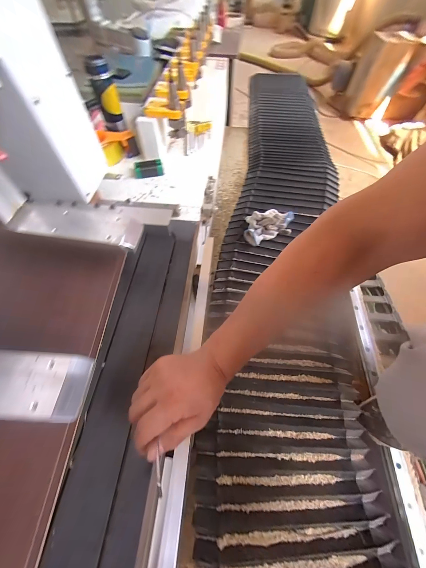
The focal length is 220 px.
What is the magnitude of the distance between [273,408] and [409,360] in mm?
329

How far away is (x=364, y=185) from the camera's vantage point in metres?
1.935

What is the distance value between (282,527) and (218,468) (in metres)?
0.141

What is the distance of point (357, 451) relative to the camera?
45.4cm

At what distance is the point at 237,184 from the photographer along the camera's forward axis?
3.724 feet

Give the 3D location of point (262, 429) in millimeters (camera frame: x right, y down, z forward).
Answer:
(106, 314, 467)

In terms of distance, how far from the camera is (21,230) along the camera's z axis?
0.359m

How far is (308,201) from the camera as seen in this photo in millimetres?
797

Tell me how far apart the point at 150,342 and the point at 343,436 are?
44.9 centimetres

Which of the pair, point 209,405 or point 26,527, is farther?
point 26,527

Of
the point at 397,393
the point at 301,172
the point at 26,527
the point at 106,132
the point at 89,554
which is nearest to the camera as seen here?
the point at 397,393

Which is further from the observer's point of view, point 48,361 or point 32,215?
point 32,215

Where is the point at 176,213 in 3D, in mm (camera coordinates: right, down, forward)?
(-89, -173, 533)

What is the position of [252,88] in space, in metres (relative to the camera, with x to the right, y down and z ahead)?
(0.264, -1.297, 1.440)

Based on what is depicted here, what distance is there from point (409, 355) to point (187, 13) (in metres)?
1.721

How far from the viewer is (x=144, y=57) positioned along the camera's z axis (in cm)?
105.2

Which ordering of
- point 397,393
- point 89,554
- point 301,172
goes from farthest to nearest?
point 301,172 > point 89,554 > point 397,393

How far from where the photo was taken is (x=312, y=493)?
0.415m

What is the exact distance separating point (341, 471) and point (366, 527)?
0.083m

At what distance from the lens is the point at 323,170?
0.871 meters

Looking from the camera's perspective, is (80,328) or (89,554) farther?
(80,328)

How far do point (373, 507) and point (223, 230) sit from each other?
895 millimetres

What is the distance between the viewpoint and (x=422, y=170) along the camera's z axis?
0.196 m
